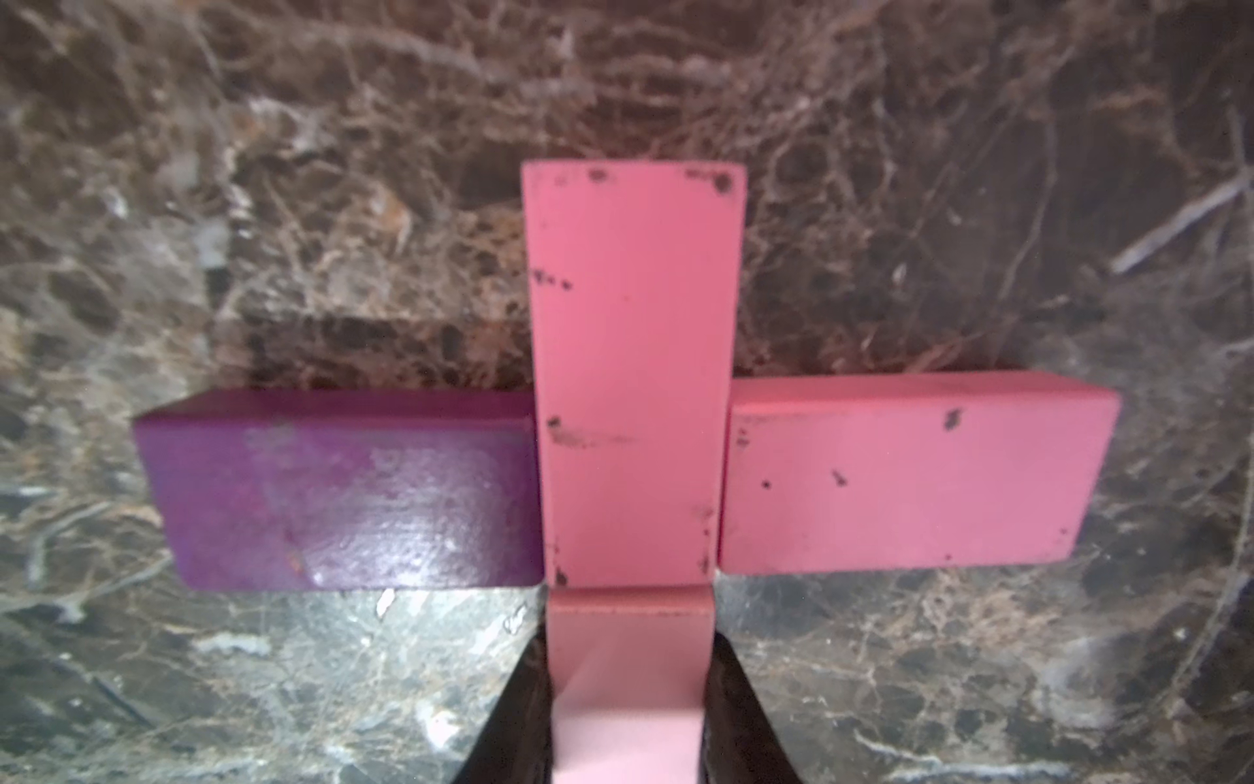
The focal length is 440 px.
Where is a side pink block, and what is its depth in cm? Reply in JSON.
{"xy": [910, 475], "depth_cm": 7.1}
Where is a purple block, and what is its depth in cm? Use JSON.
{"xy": [340, 489], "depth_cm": 6.9}
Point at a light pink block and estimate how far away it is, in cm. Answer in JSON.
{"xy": [627, 706], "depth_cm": 8.2}
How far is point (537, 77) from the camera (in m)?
0.065
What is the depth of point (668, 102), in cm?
6.6
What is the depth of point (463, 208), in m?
0.070
